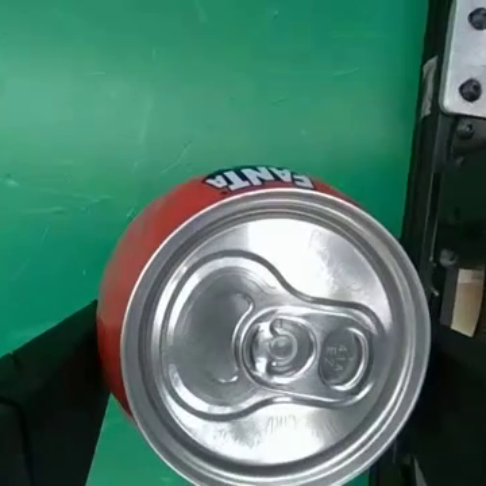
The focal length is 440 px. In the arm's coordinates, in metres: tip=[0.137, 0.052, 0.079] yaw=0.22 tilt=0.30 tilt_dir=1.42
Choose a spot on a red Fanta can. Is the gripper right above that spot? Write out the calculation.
Red Fanta can: at (263, 343)
Spot straight below the gripper: (251, 320)
Error right in the picture ≈ -0.005 m (measured parallel to the ground, though from here the point appears right of the landing spot)
Error up in the picture ≈ 0.004 m
Picture right, in the arm's axes = (cos(yaw), sin(yaw)) = (cos(0.22), sin(0.22)) = (0.976, 0.218)
Picture up, in the arm's axes = (-sin(yaw), cos(yaw)) = (-0.218, 0.976)
Move = error right * picture right + error up * picture up = -0.005 * (0.976, 0.218) + 0.004 * (-0.218, 0.976) = (-0.006, 0.003) m
New position = tip + move = (0.137, 0.052) + (-0.006, 0.003) = (0.131, 0.055) m
Length of the move = sqrt((-0.006)^2 + 0.003^2) = 0.007 m
Lined up (within 0.02 m)? 0.007 < 0.02, so yes
